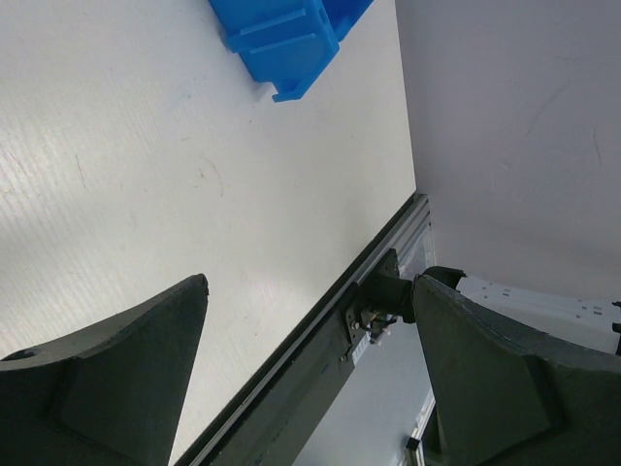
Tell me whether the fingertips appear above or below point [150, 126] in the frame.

Below.

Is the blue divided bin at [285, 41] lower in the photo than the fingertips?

No.

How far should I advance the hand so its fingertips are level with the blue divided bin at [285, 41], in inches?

10.0 in.

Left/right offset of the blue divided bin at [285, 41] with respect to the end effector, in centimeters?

2.2 cm to the left.

